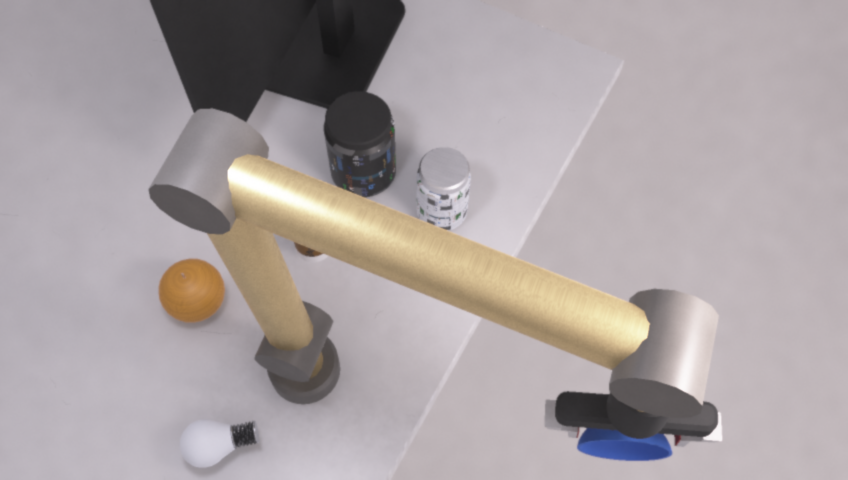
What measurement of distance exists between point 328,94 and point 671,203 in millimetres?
1187

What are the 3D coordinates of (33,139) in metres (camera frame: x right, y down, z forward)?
(-0.522, -0.134, 1.091)

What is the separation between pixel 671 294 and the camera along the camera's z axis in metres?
0.544

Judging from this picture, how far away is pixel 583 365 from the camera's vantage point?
1.833 metres

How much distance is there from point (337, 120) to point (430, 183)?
13.5 centimetres

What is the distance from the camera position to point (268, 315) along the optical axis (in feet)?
2.436

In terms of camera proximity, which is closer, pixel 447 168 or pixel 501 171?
pixel 447 168

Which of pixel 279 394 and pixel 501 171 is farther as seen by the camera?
pixel 501 171

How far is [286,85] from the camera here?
112.6 cm

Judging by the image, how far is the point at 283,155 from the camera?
3.553 ft

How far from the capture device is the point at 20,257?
1.008 metres

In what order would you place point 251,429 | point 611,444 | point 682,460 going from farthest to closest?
point 682,460 > point 251,429 > point 611,444

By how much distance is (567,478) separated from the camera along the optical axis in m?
1.715

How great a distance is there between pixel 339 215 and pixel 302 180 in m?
0.038

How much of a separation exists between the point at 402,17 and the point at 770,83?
1.417 metres

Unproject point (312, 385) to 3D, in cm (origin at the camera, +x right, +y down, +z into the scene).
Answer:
(-12.3, 16.0, 89.8)

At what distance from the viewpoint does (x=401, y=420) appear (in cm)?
91.6
